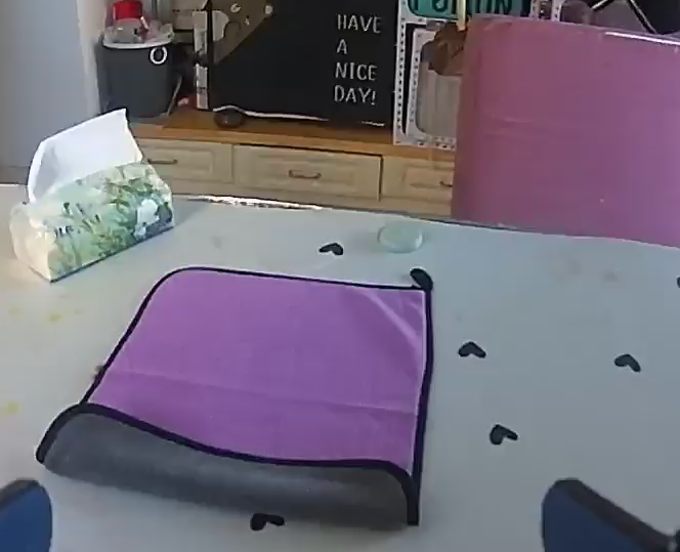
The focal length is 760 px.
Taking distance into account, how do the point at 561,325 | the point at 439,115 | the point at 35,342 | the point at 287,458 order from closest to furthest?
the point at 287,458 → the point at 35,342 → the point at 561,325 → the point at 439,115

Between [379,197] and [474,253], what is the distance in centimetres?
160.0

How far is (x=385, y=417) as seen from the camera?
64.2cm

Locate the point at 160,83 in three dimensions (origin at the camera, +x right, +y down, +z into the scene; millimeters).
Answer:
(-601, -652, 2463)

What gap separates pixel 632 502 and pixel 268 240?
1.672 ft

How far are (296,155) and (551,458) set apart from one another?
75.96 inches

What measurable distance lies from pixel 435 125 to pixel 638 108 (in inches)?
25.36

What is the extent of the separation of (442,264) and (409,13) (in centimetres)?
149.5

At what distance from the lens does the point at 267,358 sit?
0.699 meters

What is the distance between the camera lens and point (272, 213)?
0.944m

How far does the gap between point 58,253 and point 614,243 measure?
26.07 inches

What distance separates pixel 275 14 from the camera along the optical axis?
228.4 cm

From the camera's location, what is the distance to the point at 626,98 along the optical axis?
76.57 inches

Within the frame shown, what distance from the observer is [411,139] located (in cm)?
237.1

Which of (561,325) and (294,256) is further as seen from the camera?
(294,256)

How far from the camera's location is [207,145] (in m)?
2.453

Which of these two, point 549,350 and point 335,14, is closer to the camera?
point 549,350

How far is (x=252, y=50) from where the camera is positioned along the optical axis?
2.360m

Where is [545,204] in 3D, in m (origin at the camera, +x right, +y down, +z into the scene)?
(0.580, -0.203, 2.092)

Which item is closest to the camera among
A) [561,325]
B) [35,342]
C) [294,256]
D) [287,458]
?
[287,458]

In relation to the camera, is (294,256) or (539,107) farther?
(539,107)

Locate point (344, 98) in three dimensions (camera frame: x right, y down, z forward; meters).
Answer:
(0.017, -0.564, 2.382)

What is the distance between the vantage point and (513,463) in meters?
0.603
